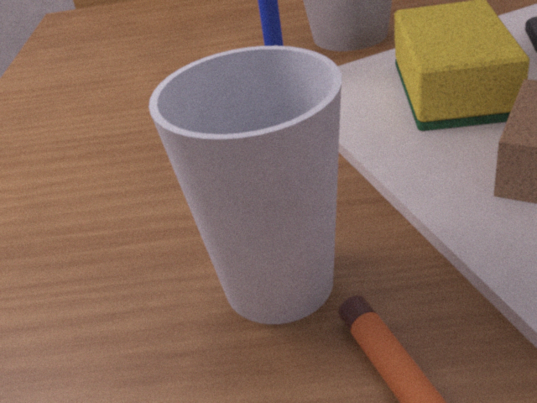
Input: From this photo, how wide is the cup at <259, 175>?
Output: 6.3cm
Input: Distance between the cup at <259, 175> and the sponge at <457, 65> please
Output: Roughly 18.2cm in a straight line.
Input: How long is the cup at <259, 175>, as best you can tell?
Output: It measures roughly 11.7cm.
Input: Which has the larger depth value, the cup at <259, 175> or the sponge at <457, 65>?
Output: The sponge sits farther back.
